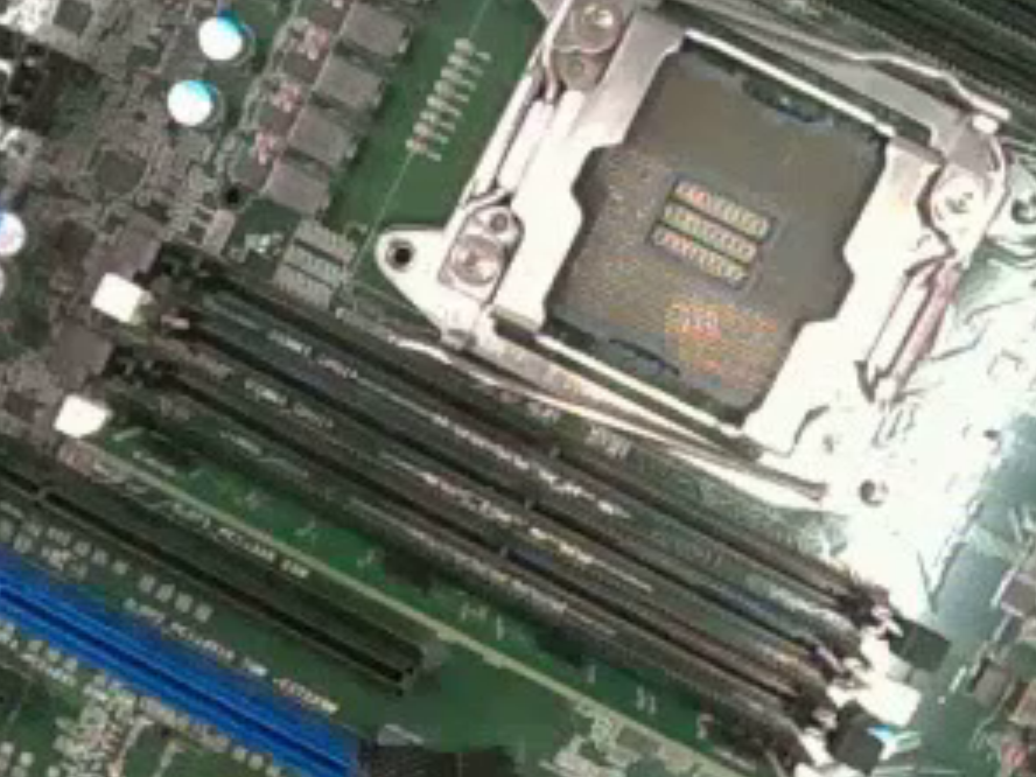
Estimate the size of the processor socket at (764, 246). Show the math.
Real span ≈ 10.5 cm
Edge pixels: (504, 116), (936, 332)
Span in the image = √((936 - 504)² + (332 - 116)²) = 483 px
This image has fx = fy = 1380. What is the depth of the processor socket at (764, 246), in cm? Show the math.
Distance = focal length × real span / span in the image = 1380 × 10.5 / 483 = 30.0 cm
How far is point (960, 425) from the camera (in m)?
0.301
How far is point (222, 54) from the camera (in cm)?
31.0
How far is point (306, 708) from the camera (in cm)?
31.8
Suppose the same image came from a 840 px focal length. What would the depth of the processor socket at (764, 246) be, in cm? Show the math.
Distance = focal length × real span / span in the image = 840 × 10.5 / 483 = 18.3 cm
